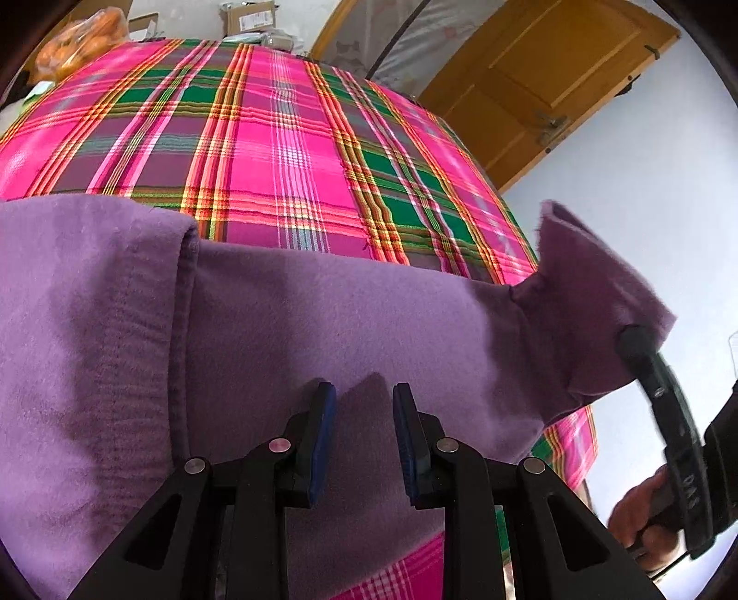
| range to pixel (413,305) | 166 mm |
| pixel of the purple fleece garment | (286,323) |
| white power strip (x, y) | not in view |
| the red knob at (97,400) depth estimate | no red knob visible |
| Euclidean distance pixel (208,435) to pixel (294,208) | 146 mm |
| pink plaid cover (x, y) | (286,139) |
